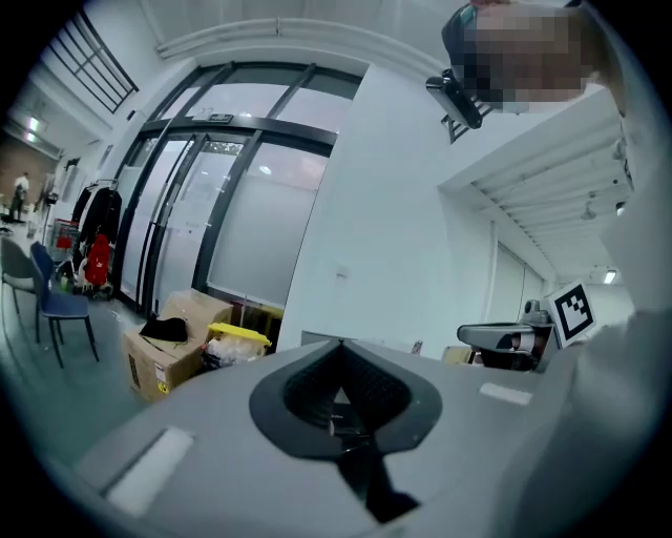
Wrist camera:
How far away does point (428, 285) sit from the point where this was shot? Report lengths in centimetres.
Approximately 138.6 centimetres

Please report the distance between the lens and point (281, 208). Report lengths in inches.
Approximately 58.3 inches

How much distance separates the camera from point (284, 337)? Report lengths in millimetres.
Approximately 1134 millimetres

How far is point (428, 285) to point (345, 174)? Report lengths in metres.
Approximately 1.262 metres

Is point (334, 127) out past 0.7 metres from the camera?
Yes

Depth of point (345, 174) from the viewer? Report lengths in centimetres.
Approximately 127.4 centimetres

